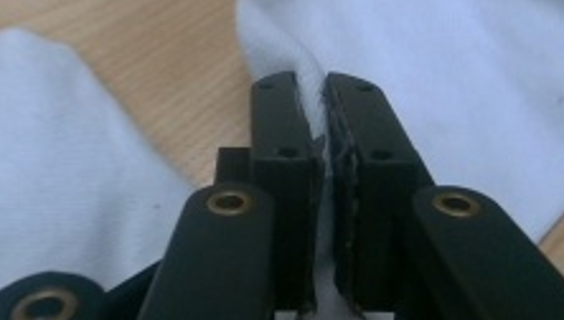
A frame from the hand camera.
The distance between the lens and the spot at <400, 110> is 12.0 cm.
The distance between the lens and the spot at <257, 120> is 9.4 cm.
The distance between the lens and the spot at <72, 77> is 12.3 cm.
